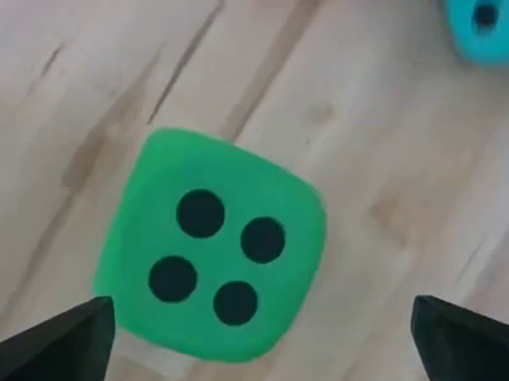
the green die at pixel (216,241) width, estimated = 8 centimetres.
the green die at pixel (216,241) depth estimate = 15 centimetres.
